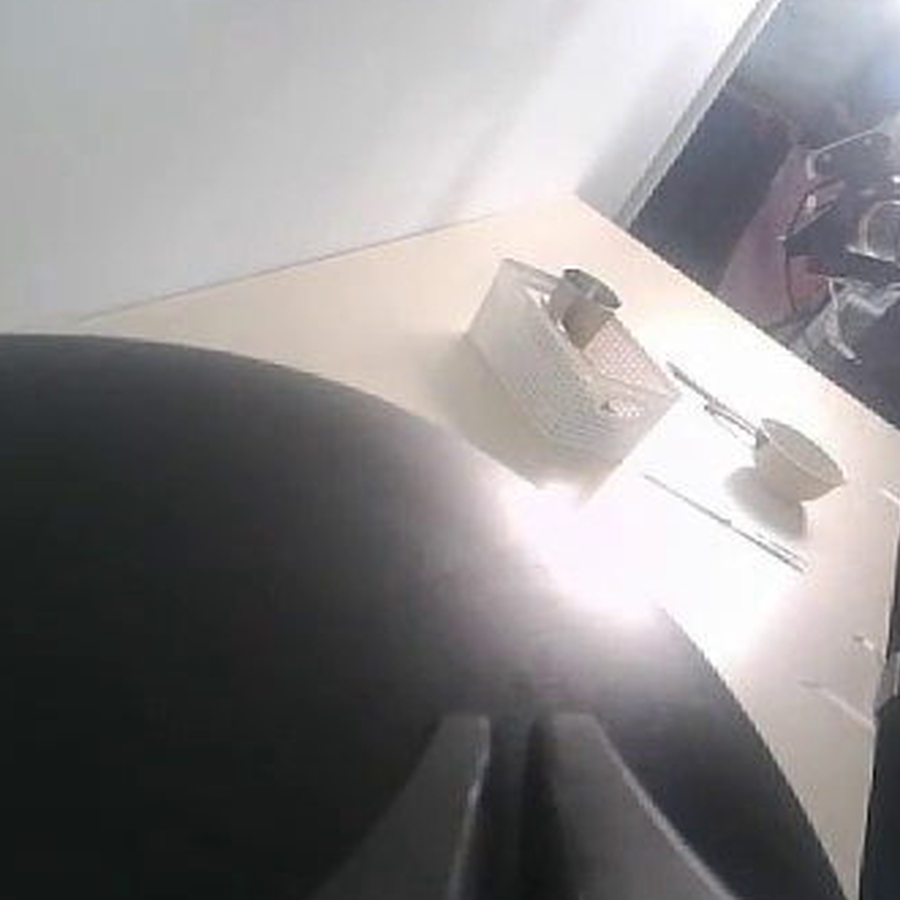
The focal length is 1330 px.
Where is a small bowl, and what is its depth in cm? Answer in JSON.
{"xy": [798, 458], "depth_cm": 139.8}
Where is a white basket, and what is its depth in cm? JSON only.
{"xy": [566, 354], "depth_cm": 117.6}
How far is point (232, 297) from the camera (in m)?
1.109
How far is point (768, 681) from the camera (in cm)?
103.0
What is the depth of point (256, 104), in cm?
93.5
